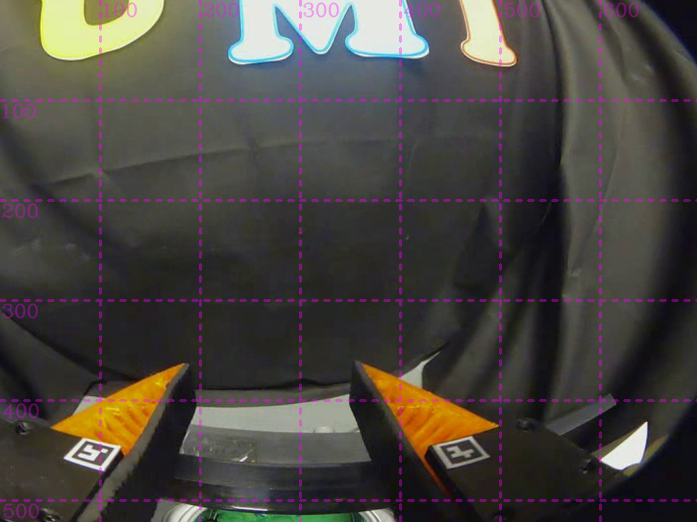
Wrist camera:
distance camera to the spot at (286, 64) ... 45.7 cm
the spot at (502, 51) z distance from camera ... 52.1 cm
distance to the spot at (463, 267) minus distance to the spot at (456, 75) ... 34.9 cm
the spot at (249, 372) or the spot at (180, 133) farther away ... The spot at (249, 372)
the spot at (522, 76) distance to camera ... 57.7 cm
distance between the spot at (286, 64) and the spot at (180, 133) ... 23.9 cm
